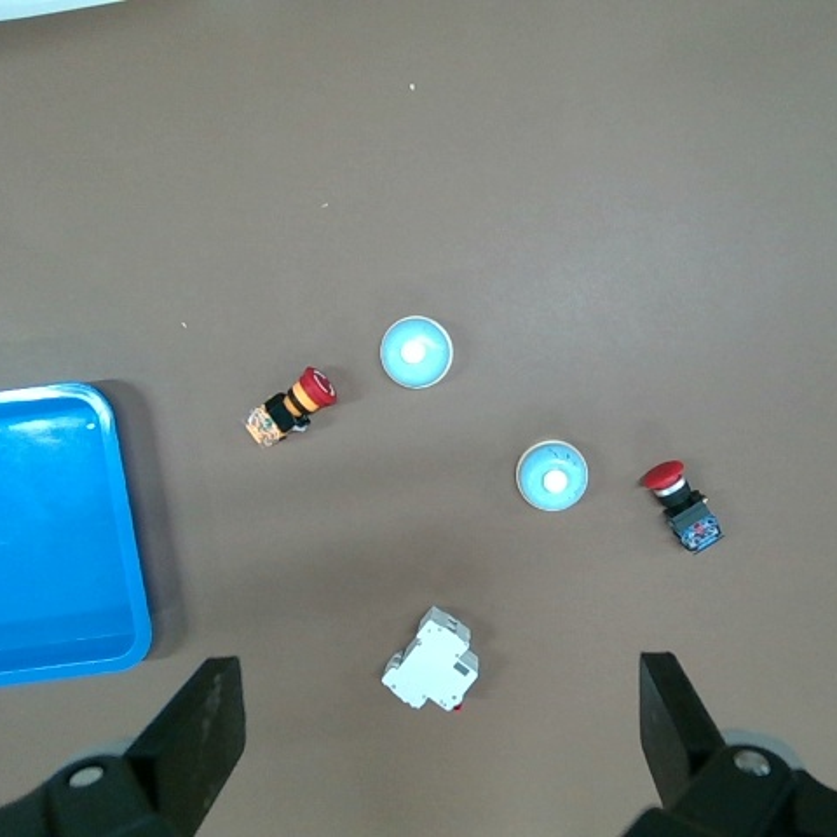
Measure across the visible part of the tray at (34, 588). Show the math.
True size ≈ 26.0 cm
Edges: (4, 391), (40, 678)
Size in pixels = √((40 − 4)² + (678 − 391)²) = 289 px
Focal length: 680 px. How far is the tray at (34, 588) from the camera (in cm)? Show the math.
Distance = focal length × true size / size in pixels = 680 × 26.0 / 289 = 61.2 cm
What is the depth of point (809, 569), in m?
0.616
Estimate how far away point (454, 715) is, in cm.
63.4
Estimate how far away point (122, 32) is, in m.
0.584
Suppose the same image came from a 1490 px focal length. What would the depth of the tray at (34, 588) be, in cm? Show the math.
Distance = focal length × true size / size in pixels = 1490 × 26.0 / 289 = 134.0 cm
